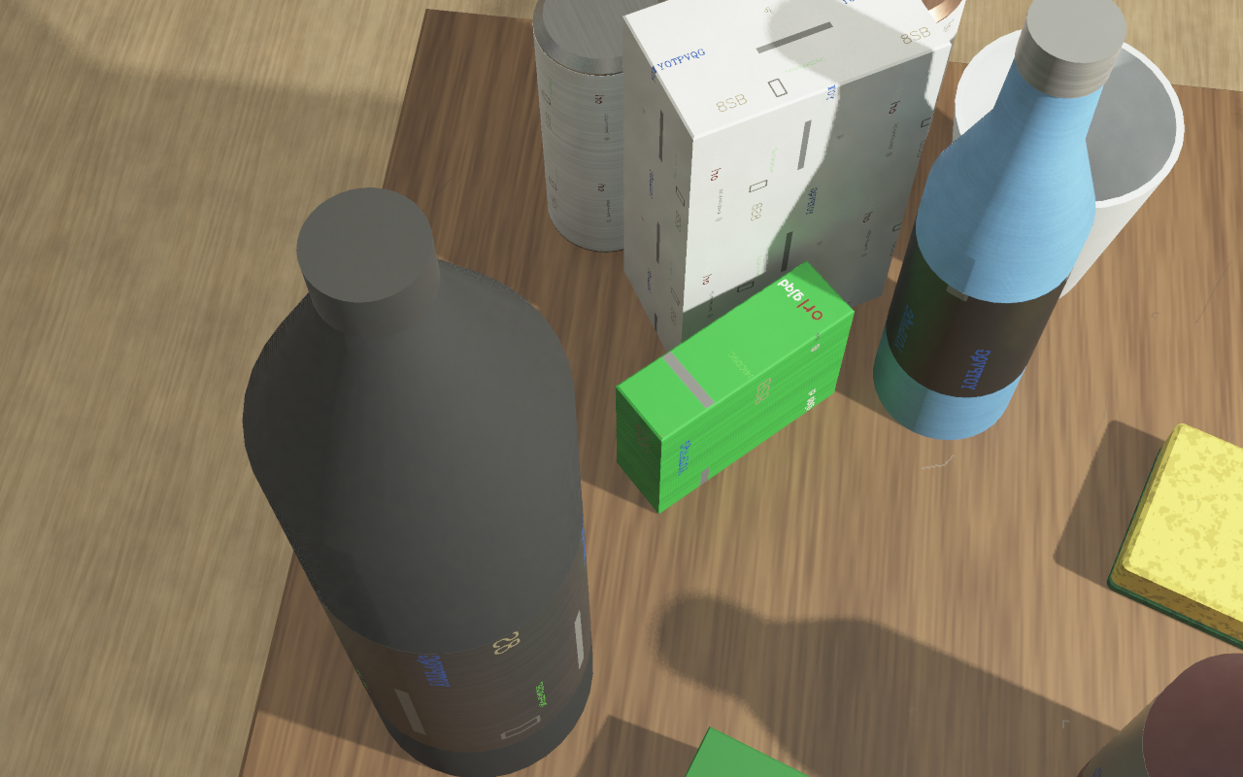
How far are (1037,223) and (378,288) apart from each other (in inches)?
10.78

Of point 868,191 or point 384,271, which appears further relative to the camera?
point 868,191

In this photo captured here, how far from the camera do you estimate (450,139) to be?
0.741 metres

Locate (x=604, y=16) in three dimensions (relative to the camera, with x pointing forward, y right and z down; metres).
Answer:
(0.603, -0.007, -0.142)

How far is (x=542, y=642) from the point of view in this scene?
1.628ft

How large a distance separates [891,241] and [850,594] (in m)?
0.148

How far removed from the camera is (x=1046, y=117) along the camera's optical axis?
0.495 m

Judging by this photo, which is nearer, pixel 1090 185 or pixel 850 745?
pixel 1090 185

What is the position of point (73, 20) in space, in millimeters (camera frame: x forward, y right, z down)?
(1769, -616, -413)

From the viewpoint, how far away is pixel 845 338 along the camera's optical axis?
2.077 ft

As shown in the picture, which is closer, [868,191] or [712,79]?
[712,79]

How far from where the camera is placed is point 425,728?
0.547m

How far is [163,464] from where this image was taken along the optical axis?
1517mm

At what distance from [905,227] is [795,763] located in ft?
0.829

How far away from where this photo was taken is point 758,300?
0.617m

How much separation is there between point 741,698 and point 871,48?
9.98 inches

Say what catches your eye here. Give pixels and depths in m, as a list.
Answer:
- bottle (999, 230): 0.536 m
- can (583, 116): 0.620 m

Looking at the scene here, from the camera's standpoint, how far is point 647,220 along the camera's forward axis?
0.632m
